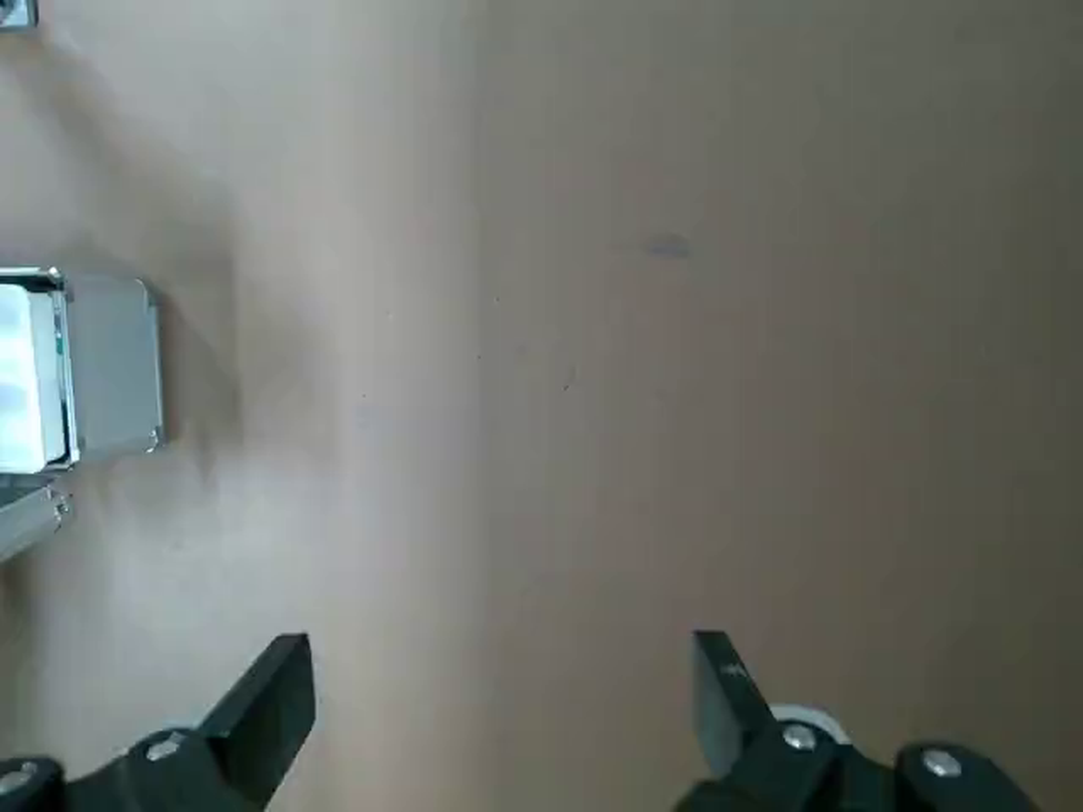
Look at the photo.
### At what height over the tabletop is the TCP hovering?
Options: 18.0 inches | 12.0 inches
18.0 inches

